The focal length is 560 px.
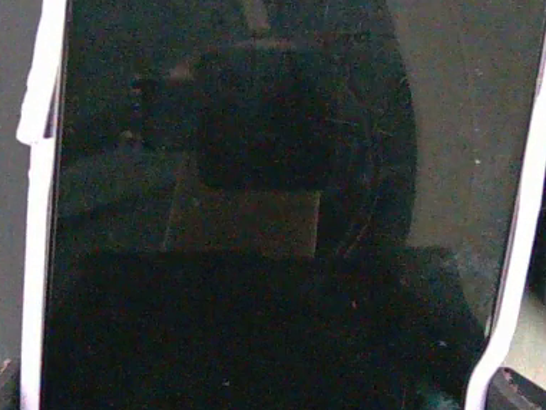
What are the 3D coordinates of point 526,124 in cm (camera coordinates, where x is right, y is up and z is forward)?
(3.9, 1.2, 8.8)

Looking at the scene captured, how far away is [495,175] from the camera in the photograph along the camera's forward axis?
0.290 feet

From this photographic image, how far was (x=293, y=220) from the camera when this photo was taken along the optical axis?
0.284ft

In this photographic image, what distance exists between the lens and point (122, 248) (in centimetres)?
8.6

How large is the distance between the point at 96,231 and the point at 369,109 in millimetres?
45

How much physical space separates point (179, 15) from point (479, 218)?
0.181ft

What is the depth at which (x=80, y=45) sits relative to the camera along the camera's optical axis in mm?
81

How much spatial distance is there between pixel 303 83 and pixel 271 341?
0.040m

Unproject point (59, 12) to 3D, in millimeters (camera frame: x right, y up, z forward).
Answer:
(-31, 28, 81)

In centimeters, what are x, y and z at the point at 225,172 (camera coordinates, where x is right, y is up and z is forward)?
(-0.7, 0.5, 8.5)

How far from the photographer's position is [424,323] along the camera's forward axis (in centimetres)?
9.0

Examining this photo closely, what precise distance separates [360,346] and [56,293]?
48 millimetres

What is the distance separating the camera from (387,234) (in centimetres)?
8.8

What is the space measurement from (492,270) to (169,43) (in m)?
0.061

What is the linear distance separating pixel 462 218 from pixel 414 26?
0.100ft

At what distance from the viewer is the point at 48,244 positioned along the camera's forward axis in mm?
85

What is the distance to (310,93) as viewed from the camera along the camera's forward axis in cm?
8.5

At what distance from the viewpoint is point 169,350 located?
8.8 centimetres
